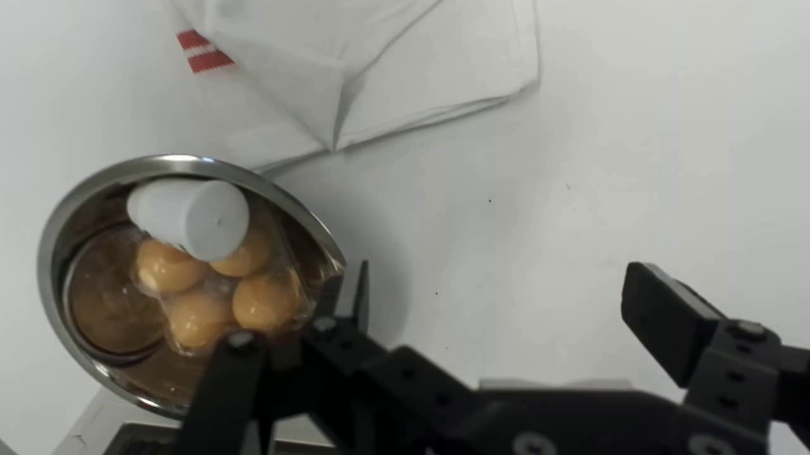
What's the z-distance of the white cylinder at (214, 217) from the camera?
10.3 inches.
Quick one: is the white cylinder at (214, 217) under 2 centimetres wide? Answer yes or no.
No.
